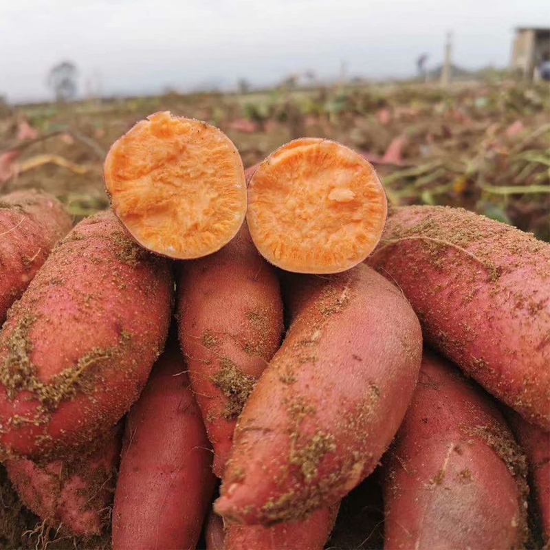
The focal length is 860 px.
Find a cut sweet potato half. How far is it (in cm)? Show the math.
Pixel: (177, 186)
Opposite edges: (130, 130), (225, 243)
Apparent size = √((225 - 130)² + (243 - 130)²) = 148 px
Actual size ≈ 6.7 cm
Depth = focal length × actual size / apparent size = 860 × 6.7 / 148 = 38.9 cm
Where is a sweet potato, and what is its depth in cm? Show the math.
Pixel: (324, 399)
Opposite edges: (258, 521), (388, 282)
Apparent size = √((388 - 258)² + (521 - 282)²) = 272 px
Actual size ≈ 11.2 cm
Depth = focal length × actual size / apparent size = 860 × 11.2 / 272 = 35.4 cm
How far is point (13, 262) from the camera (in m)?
0.421
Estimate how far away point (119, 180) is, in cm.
38.4
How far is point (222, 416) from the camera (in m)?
0.374
